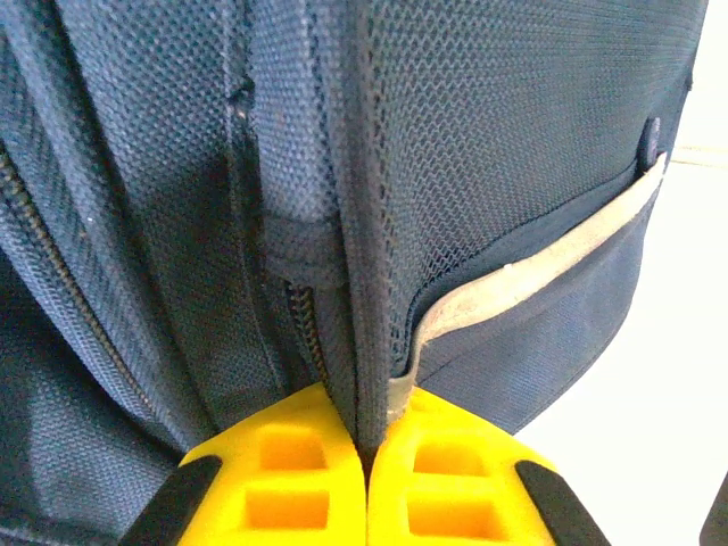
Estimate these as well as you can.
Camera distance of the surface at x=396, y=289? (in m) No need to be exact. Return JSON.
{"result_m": 0.07}

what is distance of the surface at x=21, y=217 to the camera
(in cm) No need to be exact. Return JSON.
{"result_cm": 6}

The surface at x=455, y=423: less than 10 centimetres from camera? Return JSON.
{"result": true}

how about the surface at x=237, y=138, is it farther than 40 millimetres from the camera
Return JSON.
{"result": true}

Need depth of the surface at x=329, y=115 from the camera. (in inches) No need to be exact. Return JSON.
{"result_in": 2}

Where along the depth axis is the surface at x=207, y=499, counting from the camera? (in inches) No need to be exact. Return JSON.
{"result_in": 2}

